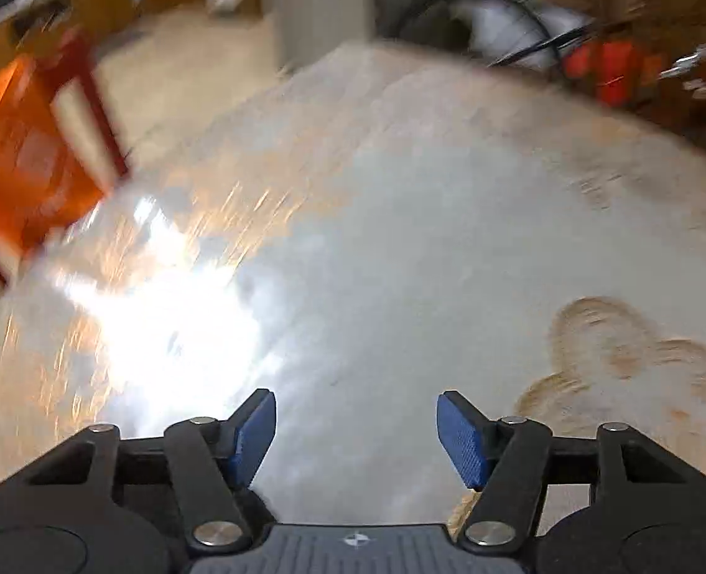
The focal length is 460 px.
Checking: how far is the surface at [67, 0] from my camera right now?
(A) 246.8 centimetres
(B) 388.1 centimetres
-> A
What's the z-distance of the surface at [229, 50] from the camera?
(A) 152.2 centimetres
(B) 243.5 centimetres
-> B
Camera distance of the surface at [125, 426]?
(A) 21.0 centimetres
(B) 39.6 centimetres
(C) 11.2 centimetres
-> A
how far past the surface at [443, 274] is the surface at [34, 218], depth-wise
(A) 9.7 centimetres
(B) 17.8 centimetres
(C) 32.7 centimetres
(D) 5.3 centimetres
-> C
